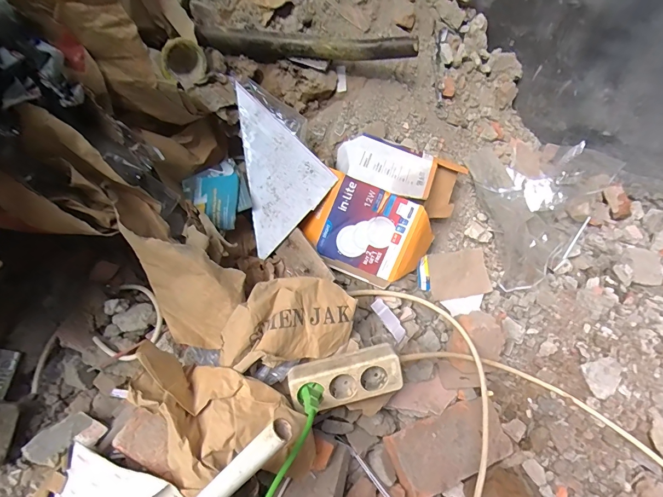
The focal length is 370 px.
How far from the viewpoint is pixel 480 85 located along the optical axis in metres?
0.923

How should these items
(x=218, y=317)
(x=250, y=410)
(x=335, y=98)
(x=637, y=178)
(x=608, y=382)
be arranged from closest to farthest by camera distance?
(x=250, y=410)
(x=218, y=317)
(x=608, y=382)
(x=335, y=98)
(x=637, y=178)

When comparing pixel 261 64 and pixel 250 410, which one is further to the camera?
pixel 261 64

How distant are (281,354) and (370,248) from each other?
0.258 meters

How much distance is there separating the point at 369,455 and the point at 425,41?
0.866m

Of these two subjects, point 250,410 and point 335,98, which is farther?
point 335,98

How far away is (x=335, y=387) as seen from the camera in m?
0.521

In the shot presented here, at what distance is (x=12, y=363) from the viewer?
22.89 inches

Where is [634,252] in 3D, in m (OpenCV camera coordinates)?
(0.744, 0.008, 0.906)

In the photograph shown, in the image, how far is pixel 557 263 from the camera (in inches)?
33.32

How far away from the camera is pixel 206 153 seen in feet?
2.137

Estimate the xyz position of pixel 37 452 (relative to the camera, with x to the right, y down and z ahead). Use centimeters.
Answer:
(-43.1, 29.9, 54.1)

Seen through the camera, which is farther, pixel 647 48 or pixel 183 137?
pixel 647 48

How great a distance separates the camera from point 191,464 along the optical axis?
17.39 inches

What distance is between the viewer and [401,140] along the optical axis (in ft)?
2.480

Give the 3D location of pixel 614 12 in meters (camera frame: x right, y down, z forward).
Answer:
(0.650, -0.543, 0.849)

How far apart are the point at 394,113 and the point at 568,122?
0.581 m

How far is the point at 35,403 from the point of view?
593 mm

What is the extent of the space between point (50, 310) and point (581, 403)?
90.9 cm

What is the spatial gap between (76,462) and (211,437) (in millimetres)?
189

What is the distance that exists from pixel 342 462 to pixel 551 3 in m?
1.085

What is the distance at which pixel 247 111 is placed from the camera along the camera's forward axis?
25.07 inches

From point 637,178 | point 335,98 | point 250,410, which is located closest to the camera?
point 250,410
